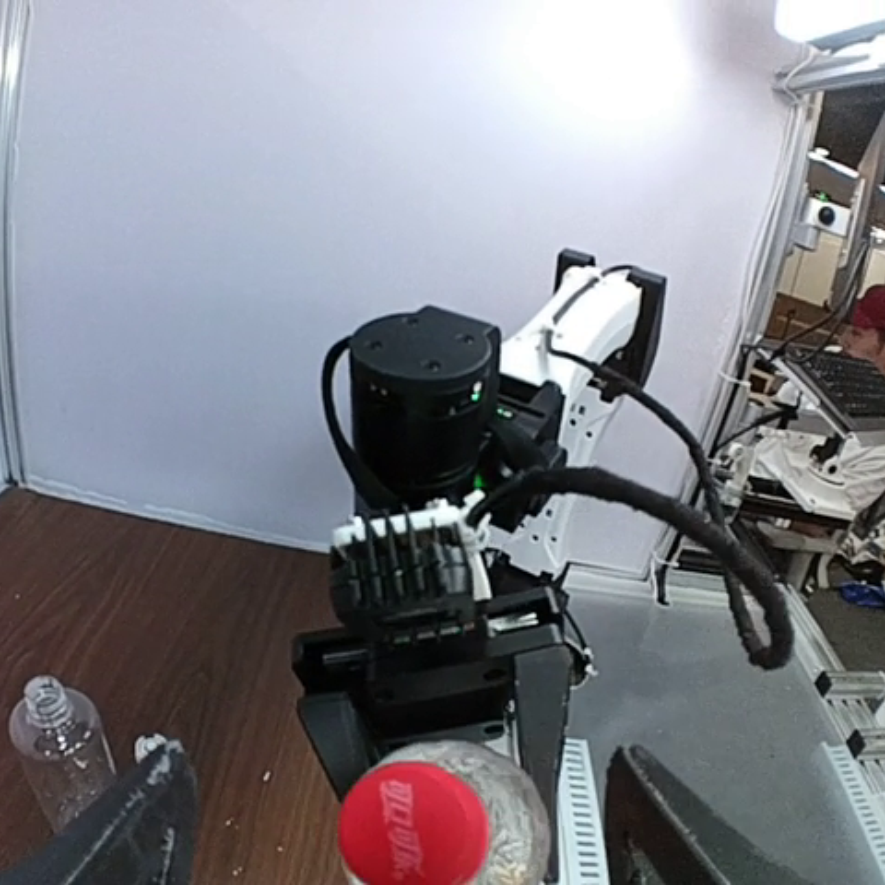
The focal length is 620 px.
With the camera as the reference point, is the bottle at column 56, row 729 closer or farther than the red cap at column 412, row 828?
farther
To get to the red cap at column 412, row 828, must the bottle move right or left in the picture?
right
